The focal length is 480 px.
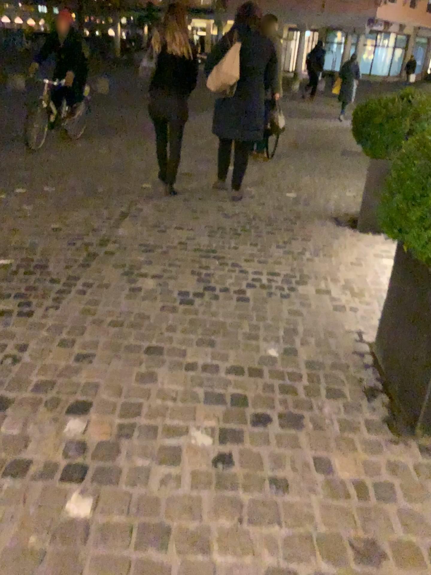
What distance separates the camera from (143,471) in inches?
62.6

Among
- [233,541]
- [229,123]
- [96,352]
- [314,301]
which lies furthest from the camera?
[229,123]

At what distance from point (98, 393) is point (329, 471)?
940 millimetres

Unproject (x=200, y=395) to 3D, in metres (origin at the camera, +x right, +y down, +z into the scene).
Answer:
(-0.06, 0.47, 1.97)

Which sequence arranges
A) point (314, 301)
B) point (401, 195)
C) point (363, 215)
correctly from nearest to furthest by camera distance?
point (401, 195) < point (314, 301) < point (363, 215)

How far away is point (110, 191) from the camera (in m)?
4.85

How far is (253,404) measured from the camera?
1936 millimetres

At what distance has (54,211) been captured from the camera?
4.16 m

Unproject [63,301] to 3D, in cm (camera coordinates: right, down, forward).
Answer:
(-85, 11, 268)

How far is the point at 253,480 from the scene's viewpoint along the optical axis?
1573 mm

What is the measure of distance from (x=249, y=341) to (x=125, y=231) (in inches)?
70.9

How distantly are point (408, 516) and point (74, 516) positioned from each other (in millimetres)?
1012

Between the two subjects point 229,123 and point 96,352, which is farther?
point 229,123

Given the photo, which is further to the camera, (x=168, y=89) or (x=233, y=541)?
(x=168, y=89)

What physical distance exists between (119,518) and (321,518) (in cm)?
60

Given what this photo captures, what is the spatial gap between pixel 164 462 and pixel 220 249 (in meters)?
2.12

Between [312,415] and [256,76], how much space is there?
3.42 m

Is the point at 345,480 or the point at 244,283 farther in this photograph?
the point at 244,283

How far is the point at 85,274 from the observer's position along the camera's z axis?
302 centimetres

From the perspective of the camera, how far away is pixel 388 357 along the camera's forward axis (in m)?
2.01

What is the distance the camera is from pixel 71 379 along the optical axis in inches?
79.8

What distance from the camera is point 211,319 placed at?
2572mm

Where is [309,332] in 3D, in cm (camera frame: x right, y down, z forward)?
(50, 27, 251)
